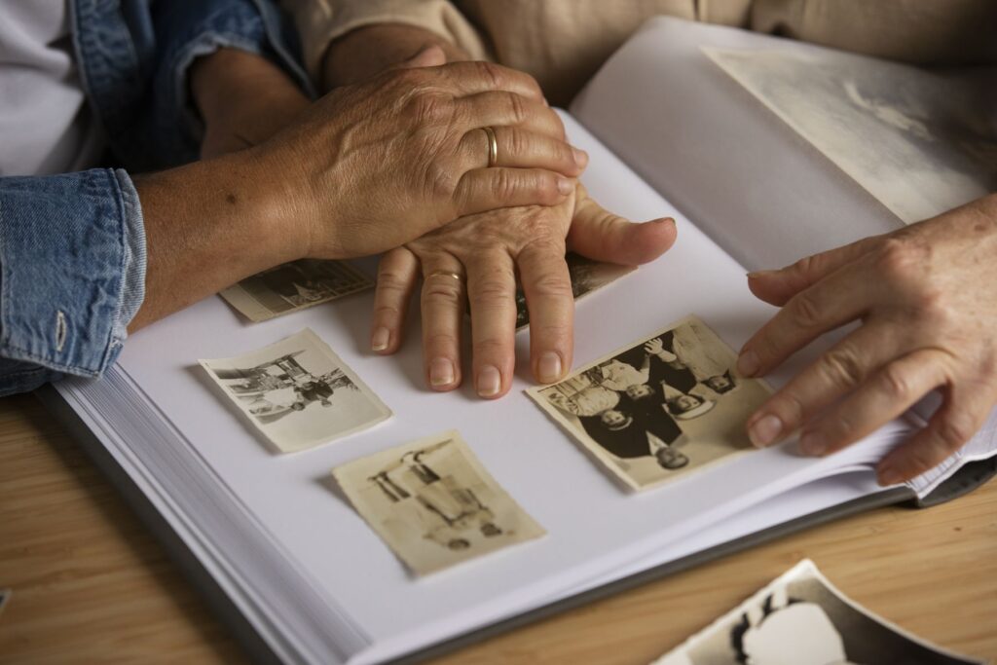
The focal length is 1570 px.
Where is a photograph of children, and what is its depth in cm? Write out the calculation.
Position in the image: (658, 406)
Edge pixels: (546, 412), (770, 389)
Span in the image = sqrt((770 - 546)^2 + (412 - 389)^2) = 225 px
Actual span ≈ 10.5 cm
Depth = focal length * actual span / span in the image = 1570 * 10.5 / 225 = 73.3 cm
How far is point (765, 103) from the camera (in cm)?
88.5
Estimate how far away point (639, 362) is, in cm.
75.7
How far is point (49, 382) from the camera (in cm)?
76.8
